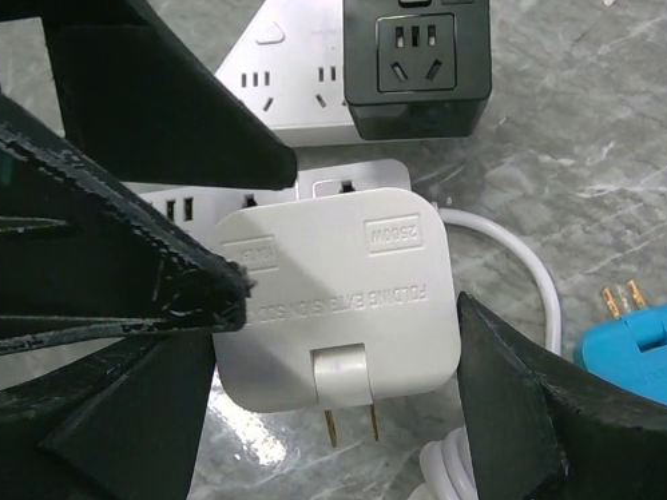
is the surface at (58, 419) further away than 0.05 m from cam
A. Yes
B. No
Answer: A
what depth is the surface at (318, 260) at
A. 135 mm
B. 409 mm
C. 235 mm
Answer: A
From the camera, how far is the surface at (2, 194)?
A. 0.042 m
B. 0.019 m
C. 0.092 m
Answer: C
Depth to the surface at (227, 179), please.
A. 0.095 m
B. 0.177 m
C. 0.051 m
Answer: B
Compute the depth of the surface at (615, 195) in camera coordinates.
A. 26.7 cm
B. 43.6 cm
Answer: A
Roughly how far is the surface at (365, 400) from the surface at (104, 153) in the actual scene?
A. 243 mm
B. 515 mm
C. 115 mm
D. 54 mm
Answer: C
